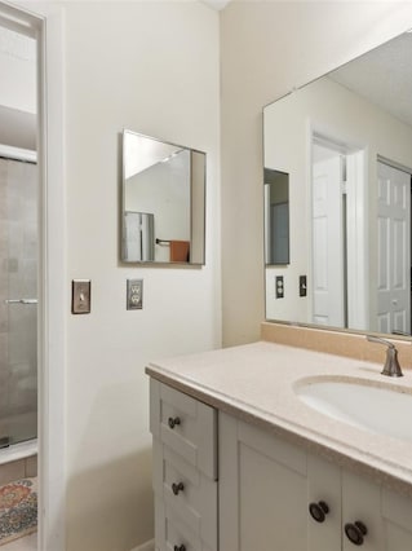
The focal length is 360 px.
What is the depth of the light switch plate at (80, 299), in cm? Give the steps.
Endpoints: (81, 279), (81, 314)
Physical size ≈ 12.5 cm
Size in pixels = 314 - 279 = 35 px
Depth = focal length × physical size / size in pixels = 360 × 12.5 / 35 = 128.6 cm
